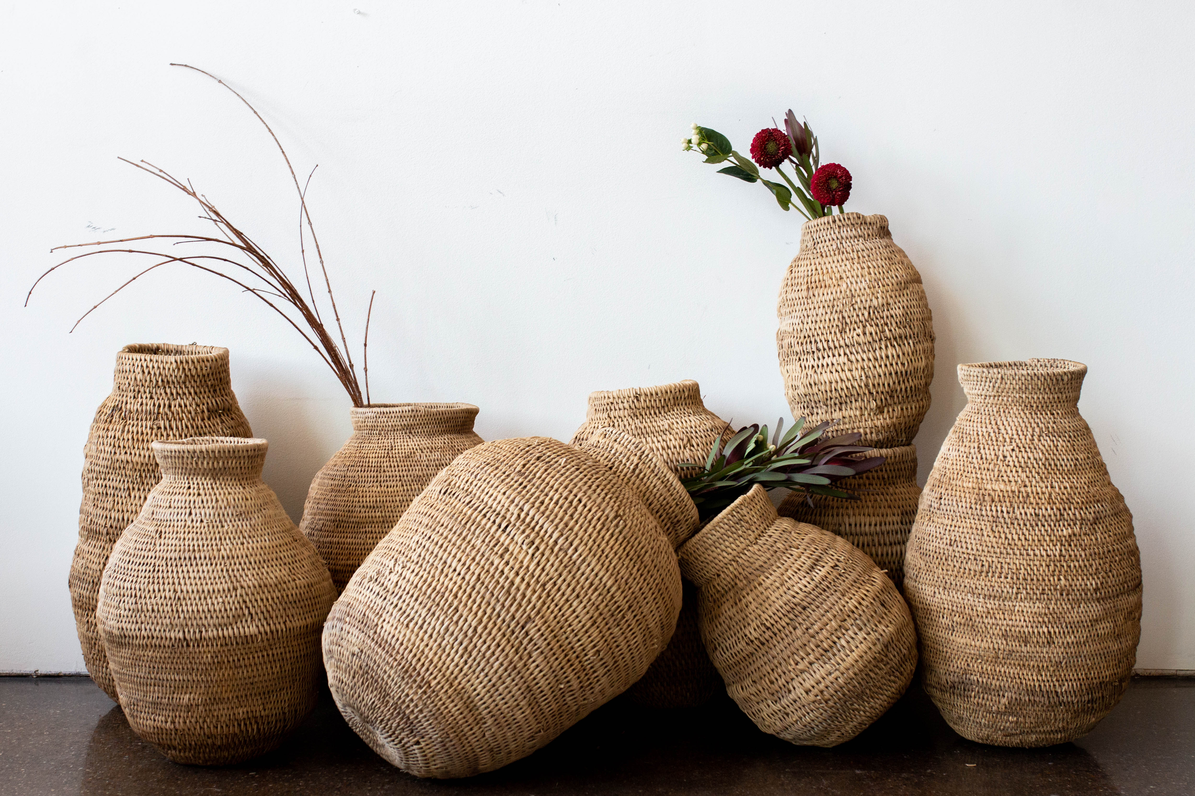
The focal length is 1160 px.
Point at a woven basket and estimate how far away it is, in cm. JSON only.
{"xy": [1023, 563], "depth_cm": 110.3}
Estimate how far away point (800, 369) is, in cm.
128.6
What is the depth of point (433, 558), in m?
1.064
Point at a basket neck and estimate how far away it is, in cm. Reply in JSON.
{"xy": [1024, 383], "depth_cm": 112.2}
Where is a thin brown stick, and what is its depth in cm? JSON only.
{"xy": [301, 199], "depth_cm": 141.6}
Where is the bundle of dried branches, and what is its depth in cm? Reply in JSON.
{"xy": [250, 269], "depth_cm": 142.3}
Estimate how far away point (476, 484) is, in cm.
109.8
